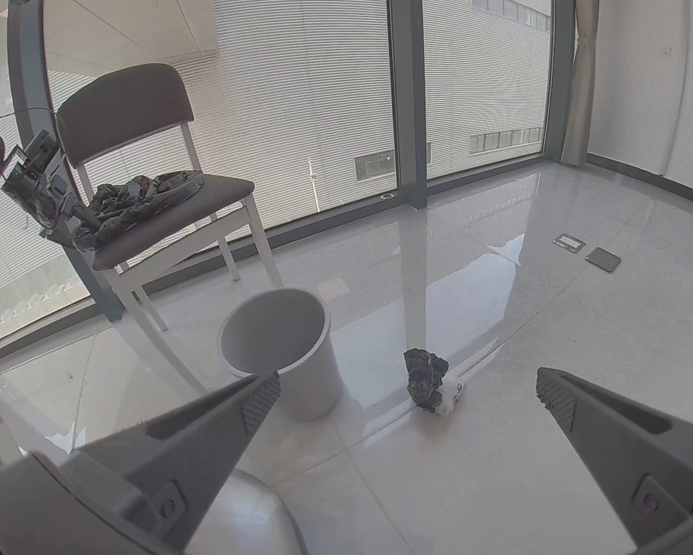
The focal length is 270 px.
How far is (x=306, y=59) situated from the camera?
90.5 centimetres

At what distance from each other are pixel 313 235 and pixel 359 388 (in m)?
0.78

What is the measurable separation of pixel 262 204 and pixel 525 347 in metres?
1.14

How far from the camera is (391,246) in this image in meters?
1.09

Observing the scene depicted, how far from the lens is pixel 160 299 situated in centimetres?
105.7

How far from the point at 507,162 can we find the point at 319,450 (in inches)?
77.84

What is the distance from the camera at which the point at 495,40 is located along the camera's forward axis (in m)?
1.06

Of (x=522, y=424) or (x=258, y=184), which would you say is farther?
(x=258, y=184)

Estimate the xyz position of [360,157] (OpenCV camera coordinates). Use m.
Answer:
(0.055, -0.576, 1.231)

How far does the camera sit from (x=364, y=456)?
52.9 cm

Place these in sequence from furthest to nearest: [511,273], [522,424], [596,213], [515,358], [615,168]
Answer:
[615,168] > [596,213] > [511,273] > [515,358] > [522,424]

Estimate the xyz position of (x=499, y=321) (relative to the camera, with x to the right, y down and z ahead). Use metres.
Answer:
(0.432, 0.138, 0.699)

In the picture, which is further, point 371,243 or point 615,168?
point 615,168

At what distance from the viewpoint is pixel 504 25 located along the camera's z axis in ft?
3.34

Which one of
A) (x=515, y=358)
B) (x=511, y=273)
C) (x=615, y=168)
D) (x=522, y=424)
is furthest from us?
(x=615, y=168)

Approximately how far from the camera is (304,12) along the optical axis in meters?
0.79

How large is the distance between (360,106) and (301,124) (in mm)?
293

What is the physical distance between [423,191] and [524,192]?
649mm

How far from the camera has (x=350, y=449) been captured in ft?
1.80

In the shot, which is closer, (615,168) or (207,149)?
(207,149)

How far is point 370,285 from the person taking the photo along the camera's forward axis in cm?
93.0

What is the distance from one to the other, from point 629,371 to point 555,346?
22.2cm

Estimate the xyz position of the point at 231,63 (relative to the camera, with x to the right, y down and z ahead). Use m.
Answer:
(-0.479, -0.775, 0.824)
